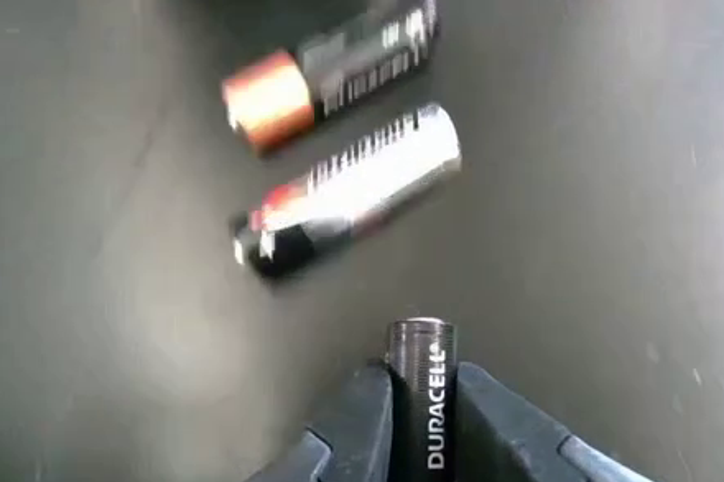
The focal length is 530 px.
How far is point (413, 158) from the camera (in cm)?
11.7
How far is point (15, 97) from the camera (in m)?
0.12
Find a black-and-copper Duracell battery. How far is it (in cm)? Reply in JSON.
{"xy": [303, 83], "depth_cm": 11.8}
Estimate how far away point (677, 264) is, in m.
0.12
